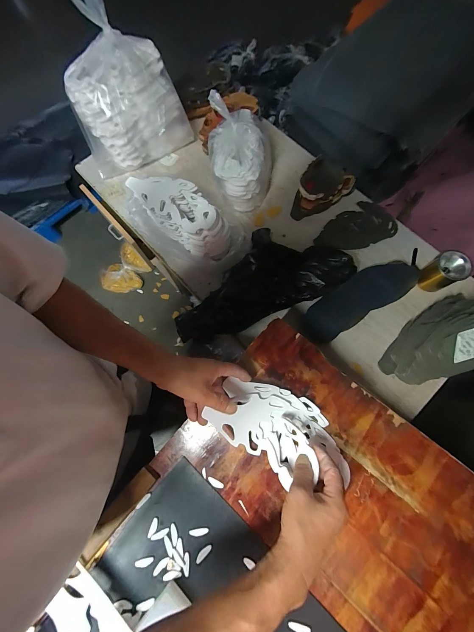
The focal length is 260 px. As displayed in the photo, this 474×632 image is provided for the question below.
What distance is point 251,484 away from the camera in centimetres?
45.1

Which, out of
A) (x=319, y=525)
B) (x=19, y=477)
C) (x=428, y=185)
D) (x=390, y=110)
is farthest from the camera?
(x=428, y=185)

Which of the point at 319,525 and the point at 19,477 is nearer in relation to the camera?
the point at 19,477

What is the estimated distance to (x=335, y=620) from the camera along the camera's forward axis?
399 mm

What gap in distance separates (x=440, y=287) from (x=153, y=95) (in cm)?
88.3

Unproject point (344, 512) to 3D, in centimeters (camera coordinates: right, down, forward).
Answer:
(13.2, 24.3, 31.8)

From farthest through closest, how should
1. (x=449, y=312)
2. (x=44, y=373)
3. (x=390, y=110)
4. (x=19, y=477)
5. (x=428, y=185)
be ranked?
(x=428, y=185) → (x=390, y=110) → (x=449, y=312) → (x=44, y=373) → (x=19, y=477)

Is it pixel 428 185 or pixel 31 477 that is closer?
pixel 31 477

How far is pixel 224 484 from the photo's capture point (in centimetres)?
45.2

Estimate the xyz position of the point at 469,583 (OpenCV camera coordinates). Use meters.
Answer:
(0.367, 0.422, 0.406)

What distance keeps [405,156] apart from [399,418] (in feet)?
3.44

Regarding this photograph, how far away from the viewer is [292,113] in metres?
1.28

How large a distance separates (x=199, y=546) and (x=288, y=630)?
173 millimetres

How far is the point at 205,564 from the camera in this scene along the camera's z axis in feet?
1.37

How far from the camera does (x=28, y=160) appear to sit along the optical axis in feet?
5.02

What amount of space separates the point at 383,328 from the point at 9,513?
0.72 metres

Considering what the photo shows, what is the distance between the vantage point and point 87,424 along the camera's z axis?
1.075 ft

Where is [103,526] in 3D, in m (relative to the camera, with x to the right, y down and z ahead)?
(-0.221, 0.348, 0.426)

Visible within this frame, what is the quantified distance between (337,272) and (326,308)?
9.1 cm

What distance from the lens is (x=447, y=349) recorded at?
48.4 centimetres

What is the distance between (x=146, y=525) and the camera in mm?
437

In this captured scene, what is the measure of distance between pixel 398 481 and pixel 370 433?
84 millimetres

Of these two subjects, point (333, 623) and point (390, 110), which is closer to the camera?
point (333, 623)
